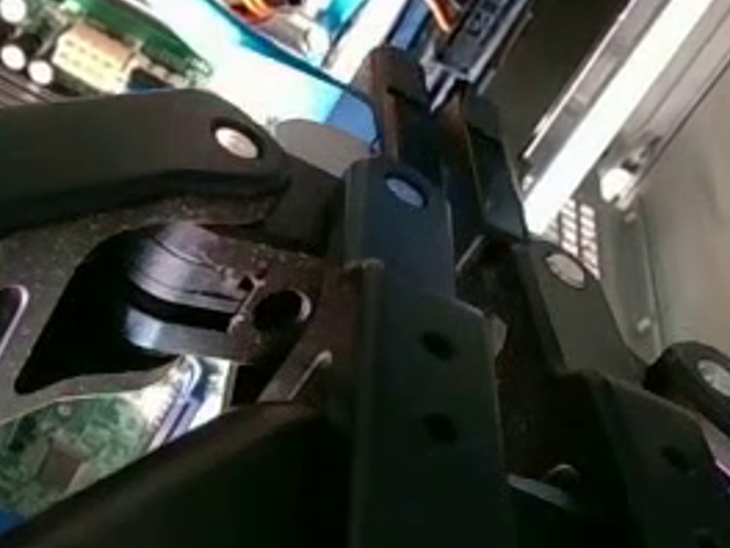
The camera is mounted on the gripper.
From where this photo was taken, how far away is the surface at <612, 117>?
6.7 inches

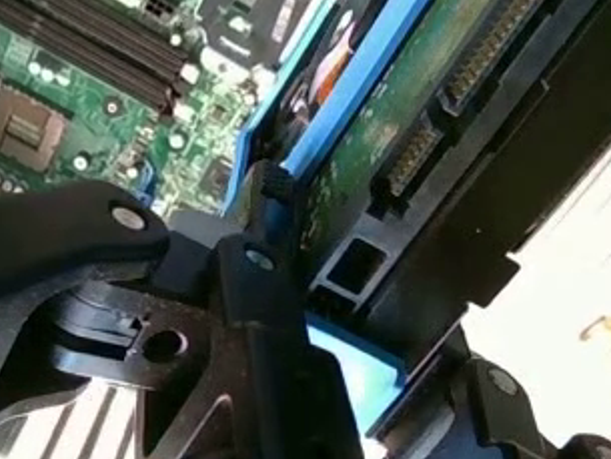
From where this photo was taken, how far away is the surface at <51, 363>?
4.3 inches

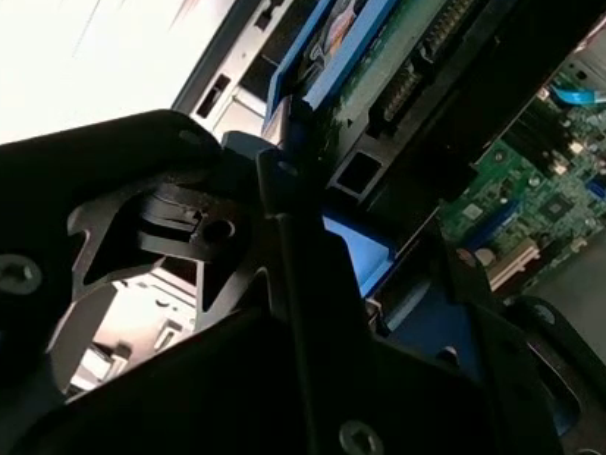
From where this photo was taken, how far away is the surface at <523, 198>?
18.9 inches

